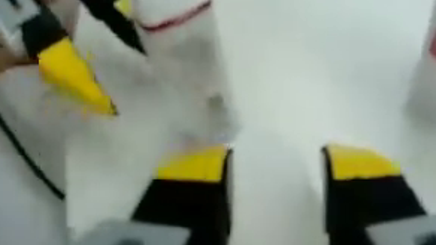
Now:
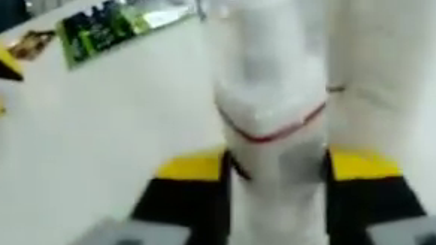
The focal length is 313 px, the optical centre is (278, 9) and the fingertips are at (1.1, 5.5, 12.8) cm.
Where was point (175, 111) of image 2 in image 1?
[307, 51]
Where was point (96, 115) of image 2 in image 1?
[225, 41]
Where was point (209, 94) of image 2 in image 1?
[350, 41]
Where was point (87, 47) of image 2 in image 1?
out of view
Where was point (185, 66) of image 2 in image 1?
[324, 7]
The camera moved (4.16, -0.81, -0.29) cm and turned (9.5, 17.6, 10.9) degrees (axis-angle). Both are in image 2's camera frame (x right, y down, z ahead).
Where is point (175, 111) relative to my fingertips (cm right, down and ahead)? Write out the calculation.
Match in image 1: (307, 51)
Lens distortion: too large to triangulate
Depth by eye ≈ 20.5 cm
Right of the camera ≈ -7.3 cm
Down from the camera ≈ 7.2 cm
Offset = (right, down, depth) - fingertips = (-7.3, 7.2, 20.5) - (1.1, 5.5, 12.8) = (-8.4, 1.7, 7.7) cm
If I closed now, would that point be between the fingertips? no
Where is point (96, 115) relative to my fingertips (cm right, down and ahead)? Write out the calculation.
Match in image 1: (225, 41)
Lens distortion: too large to triangulate
Depth by eye ≈ 19.7 cm
Right of the camera ≈ -13.7 cm
Down from the camera ≈ 8.0 cm
Offset = (right, down, depth) - fingertips = (-13.7, 8.0, 19.7) - (1.1, 5.5, 12.8) = (-14.8, 2.5, 6.9) cm
If I closed now, would that point be between the fingertips? no
